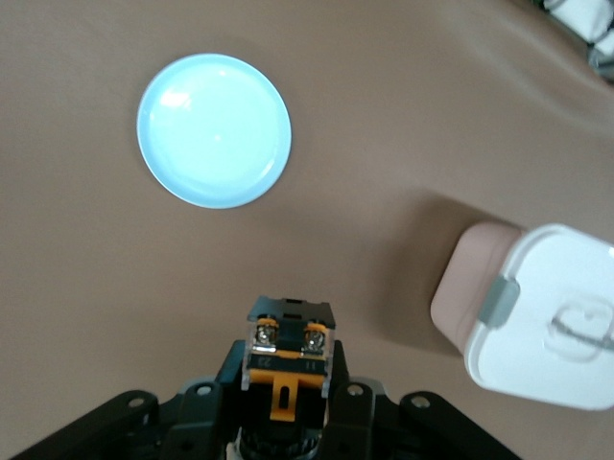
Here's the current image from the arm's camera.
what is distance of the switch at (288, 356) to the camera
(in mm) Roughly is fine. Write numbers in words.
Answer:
One hundred sixteen millimetres.
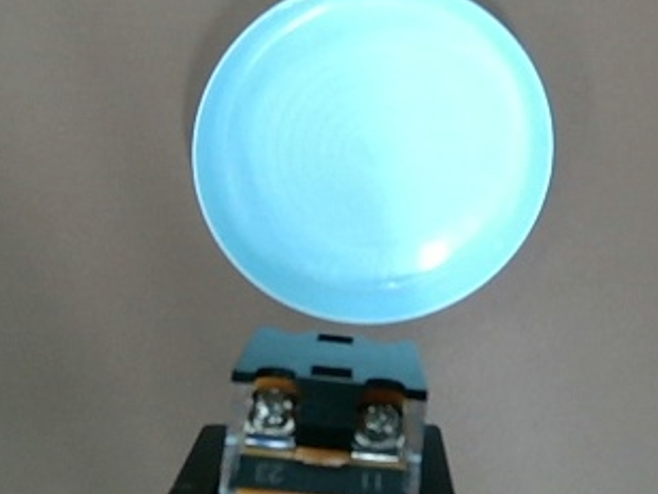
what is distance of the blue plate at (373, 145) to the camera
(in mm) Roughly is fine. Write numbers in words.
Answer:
Four hundred thirty-one millimetres.
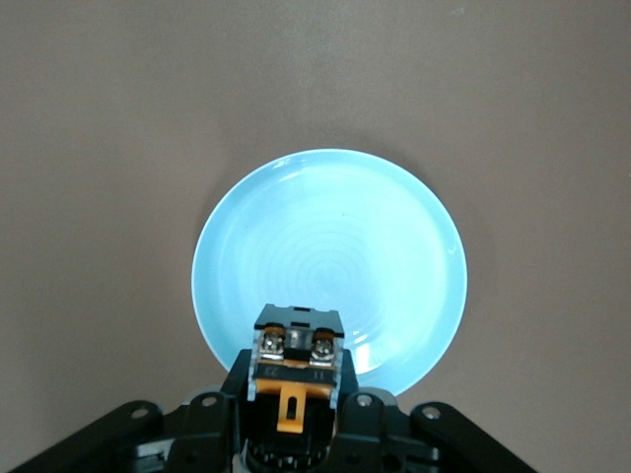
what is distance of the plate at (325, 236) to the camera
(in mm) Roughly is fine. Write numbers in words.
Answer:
Two hundred sixty-four millimetres.
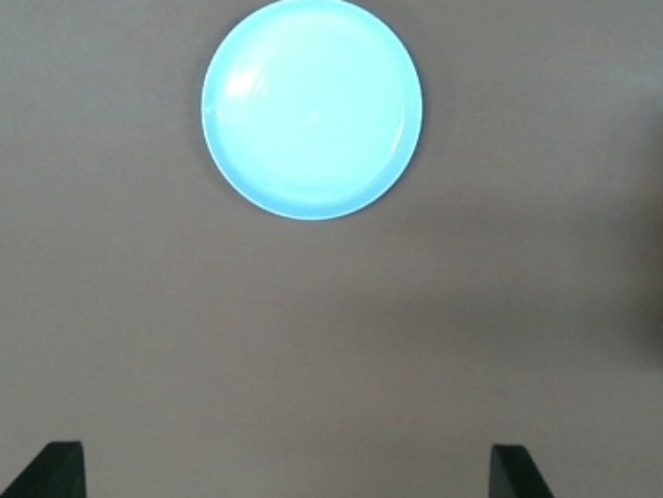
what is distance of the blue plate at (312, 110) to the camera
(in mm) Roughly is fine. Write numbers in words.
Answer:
Five hundred eighty-four millimetres.
